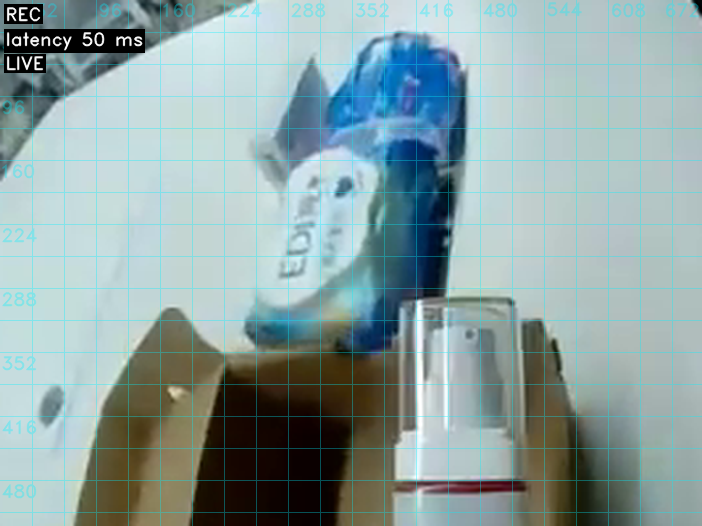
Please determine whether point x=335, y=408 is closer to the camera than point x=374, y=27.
Yep.

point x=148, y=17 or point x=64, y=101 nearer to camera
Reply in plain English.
Between point x=64, y=101 and point x=148, y=17, the nearer to the camera turns out to be point x=64, y=101.

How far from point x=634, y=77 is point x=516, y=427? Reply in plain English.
As the crow flies, point x=516, y=427 to point x=634, y=77 is 39cm.

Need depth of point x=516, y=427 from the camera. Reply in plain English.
Seen from the camera, point x=516, y=427 lies at a depth of 11cm.

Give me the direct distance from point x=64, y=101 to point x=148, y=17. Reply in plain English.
Point x=148, y=17 lies at a distance from point x=64, y=101 of about 199cm.

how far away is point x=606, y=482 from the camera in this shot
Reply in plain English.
The distance from the camera to point x=606, y=482 comes out to 23cm.

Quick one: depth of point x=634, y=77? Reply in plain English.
In camera coordinates, point x=634, y=77 has a depth of 39cm.

